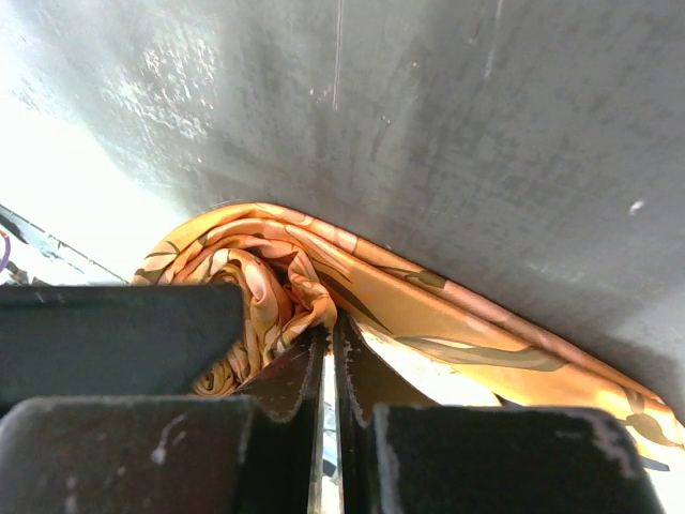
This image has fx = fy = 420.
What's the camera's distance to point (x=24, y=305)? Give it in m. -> I'd say 0.075 metres.
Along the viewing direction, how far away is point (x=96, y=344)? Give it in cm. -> Looks like 7.7 centimetres.
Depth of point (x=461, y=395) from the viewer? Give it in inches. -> About 5.2 inches from the camera.
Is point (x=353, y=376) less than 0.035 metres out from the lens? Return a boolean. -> False
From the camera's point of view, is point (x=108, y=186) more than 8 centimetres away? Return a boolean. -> True
